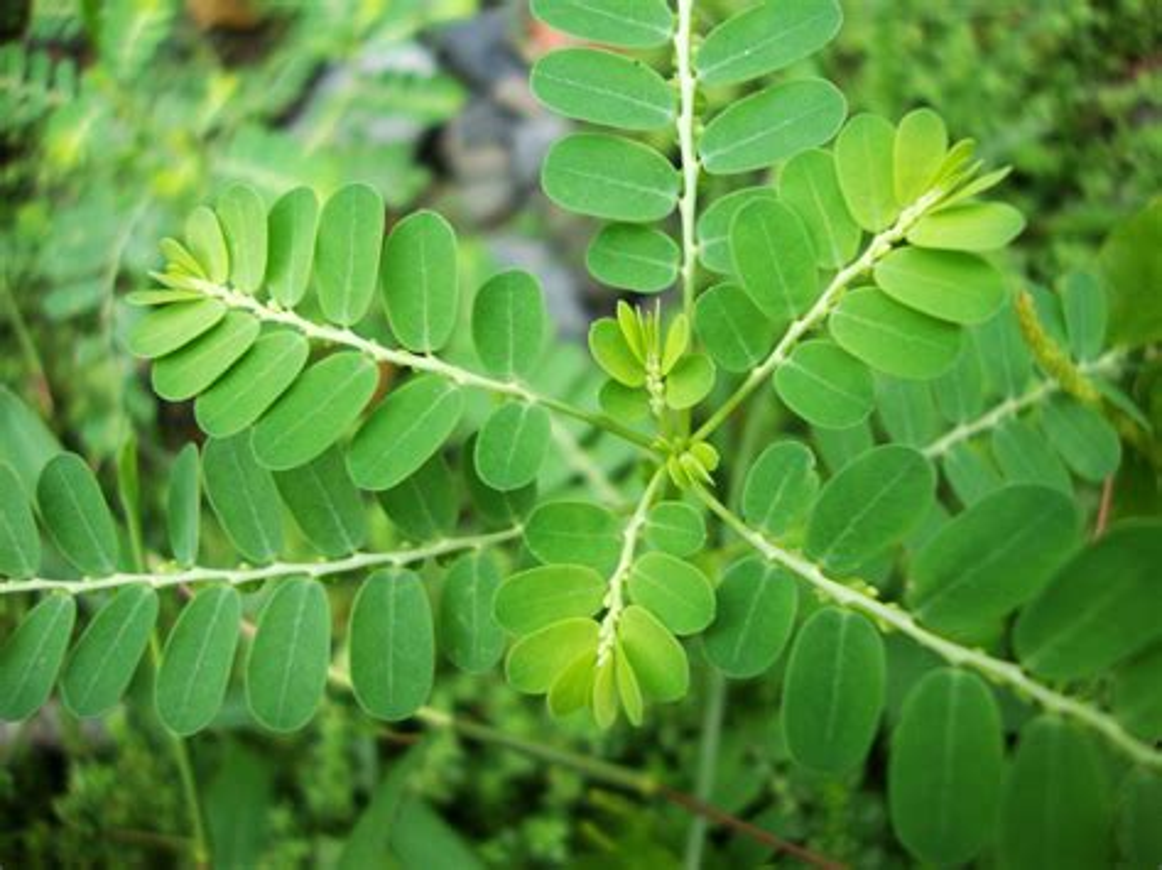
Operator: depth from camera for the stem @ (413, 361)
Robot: about 0.125 m
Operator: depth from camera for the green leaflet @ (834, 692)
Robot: about 0.114 m
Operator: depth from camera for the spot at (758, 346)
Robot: about 0.126 m
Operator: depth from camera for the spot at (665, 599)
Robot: about 0.120 m
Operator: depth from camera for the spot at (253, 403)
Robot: about 0.124 m
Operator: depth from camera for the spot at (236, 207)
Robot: about 0.126 m
